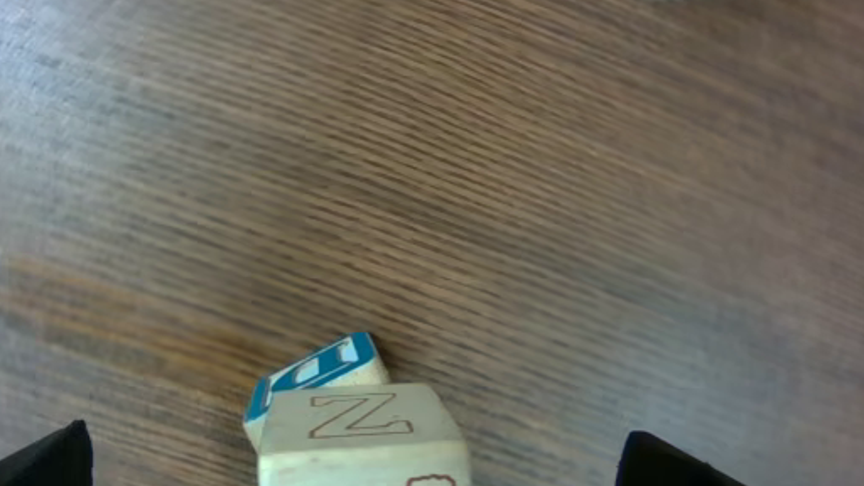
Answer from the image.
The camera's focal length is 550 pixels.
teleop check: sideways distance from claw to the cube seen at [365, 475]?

Estimate: 0.2 cm to the right.

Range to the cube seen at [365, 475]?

Approximately 8.1 cm.

